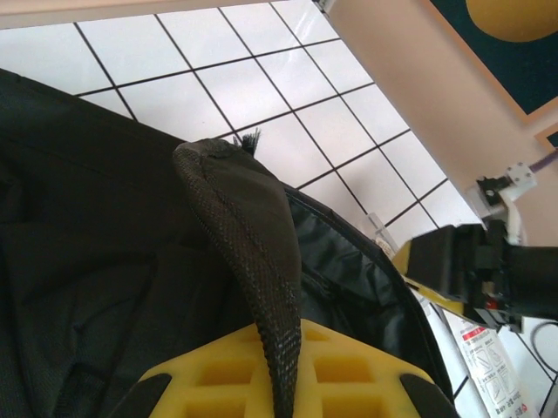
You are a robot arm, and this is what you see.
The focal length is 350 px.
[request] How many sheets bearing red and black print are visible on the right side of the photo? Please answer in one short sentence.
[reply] There is one such sheet visible.
[request] Is the surface at column 76, row 376 nearer the camera than the woven strap at pixel column 248, row 225, or is it the reverse?
[reply] the woven strap at pixel column 248, row 225
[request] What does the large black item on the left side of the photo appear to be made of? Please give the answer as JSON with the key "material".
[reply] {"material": "fabric"}
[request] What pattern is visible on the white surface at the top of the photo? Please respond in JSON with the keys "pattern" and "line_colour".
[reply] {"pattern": "grid", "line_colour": "black"}
